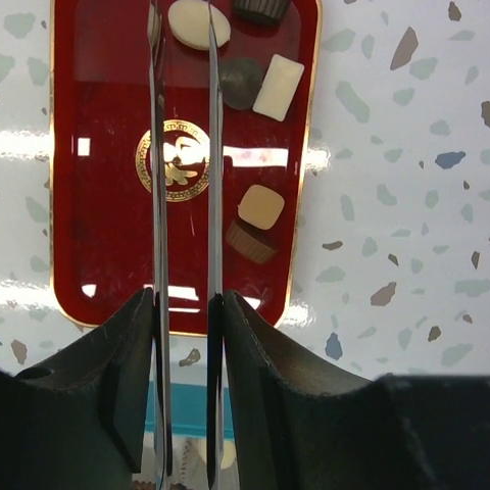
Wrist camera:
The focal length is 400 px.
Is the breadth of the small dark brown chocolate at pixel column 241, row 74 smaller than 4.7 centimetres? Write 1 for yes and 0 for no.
1
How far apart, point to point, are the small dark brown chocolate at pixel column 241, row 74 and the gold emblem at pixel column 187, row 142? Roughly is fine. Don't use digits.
six centimetres
